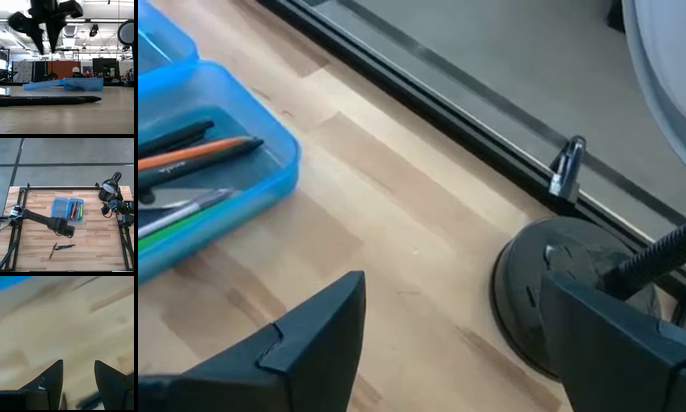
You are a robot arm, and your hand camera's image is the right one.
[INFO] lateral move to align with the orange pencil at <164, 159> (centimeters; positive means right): -20.3
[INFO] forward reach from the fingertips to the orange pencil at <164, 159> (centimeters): 20.0
